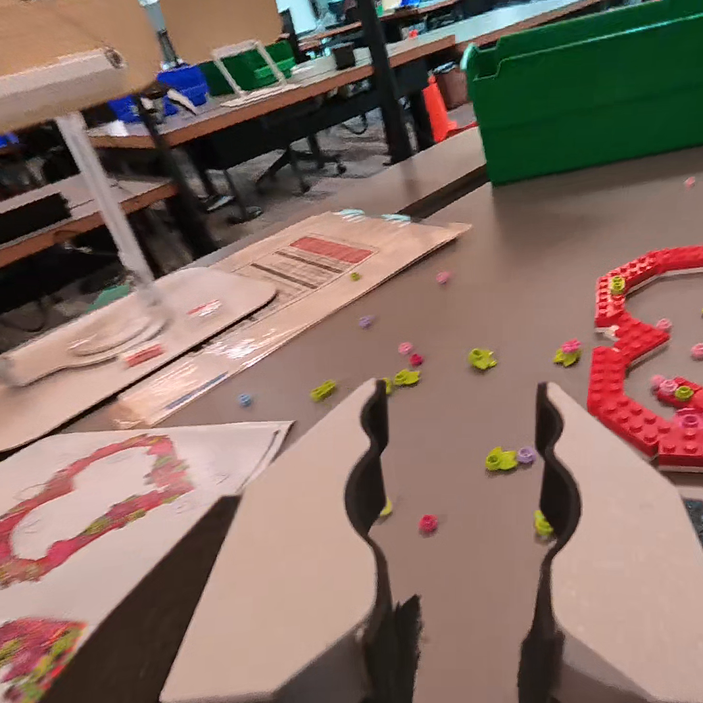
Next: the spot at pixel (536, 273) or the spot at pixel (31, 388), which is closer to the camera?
The nearer one is the spot at pixel (536, 273).

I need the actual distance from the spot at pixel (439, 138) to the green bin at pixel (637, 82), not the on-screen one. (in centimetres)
I get 401.4cm.

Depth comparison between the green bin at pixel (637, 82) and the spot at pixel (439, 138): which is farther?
The farther one is the spot at pixel (439, 138).

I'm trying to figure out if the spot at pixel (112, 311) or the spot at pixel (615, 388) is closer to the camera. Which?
Pretty sure it's the spot at pixel (615, 388).

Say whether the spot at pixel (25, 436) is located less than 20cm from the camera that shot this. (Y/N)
N

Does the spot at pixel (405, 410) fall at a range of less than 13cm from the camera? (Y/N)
N

